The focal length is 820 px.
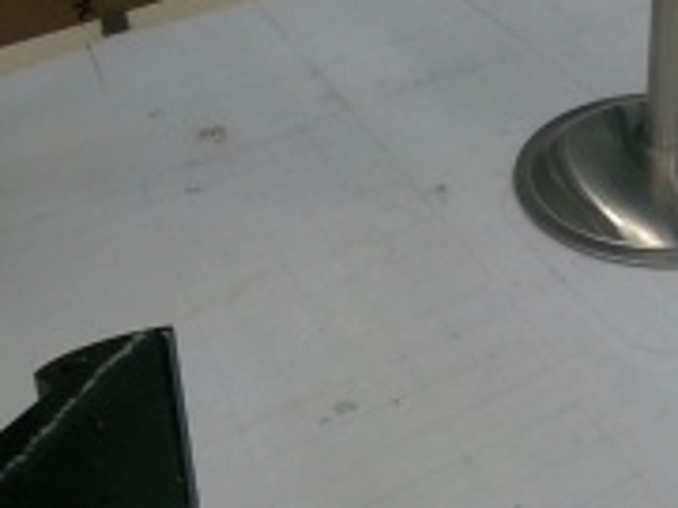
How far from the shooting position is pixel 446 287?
0.365m

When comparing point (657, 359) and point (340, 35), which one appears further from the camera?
point (340, 35)

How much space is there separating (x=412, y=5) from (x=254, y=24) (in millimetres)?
113

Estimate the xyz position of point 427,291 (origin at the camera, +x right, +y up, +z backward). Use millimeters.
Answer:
(40, -17, -366)

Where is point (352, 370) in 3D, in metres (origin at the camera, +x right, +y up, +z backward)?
(0.006, -0.048, -0.340)

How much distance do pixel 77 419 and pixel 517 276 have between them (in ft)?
1.006

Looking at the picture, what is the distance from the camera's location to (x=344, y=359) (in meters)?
0.344

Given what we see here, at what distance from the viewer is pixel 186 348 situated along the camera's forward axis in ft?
1.215

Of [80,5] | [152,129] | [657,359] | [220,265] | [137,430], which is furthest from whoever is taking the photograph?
[80,5]

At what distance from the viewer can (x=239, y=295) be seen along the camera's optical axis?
391 mm

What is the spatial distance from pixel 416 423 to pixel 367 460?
0.94 inches

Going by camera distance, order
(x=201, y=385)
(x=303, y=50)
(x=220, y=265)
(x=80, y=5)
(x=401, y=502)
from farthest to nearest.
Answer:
(x=80, y=5) → (x=303, y=50) → (x=220, y=265) → (x=201, y=385) → (x=401, y=502)

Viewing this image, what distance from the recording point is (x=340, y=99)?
1.679 ft

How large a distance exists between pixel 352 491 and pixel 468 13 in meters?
0.384

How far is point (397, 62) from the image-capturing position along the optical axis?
0.535 m

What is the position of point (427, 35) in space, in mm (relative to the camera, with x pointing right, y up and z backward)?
(61, 145, -558)

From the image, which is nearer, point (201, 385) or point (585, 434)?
point (585, 434)

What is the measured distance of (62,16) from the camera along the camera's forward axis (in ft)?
6.328

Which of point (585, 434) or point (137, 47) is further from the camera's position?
point (137, 47)

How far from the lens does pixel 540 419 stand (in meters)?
0.298

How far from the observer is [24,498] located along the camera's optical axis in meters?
0.064

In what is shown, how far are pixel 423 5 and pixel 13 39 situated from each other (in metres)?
1.554

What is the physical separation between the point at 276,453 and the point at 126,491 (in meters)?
0.246
